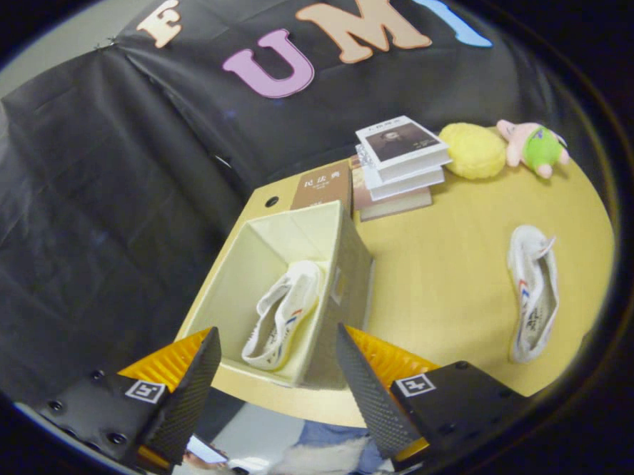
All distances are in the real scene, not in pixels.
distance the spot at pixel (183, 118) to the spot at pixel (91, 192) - 55.6 cm.
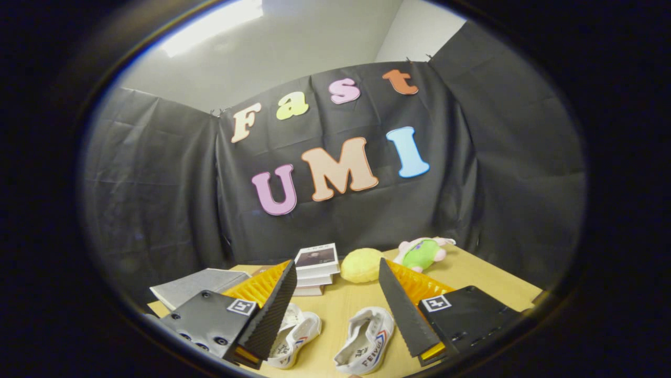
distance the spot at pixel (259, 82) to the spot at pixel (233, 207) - 122.8 cm.
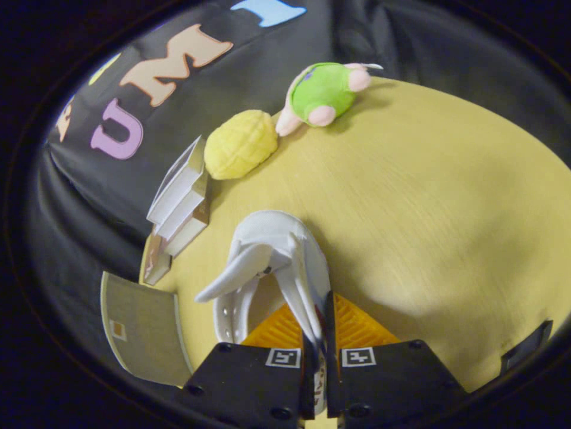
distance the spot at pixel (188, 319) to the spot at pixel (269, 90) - 76.5 cm.
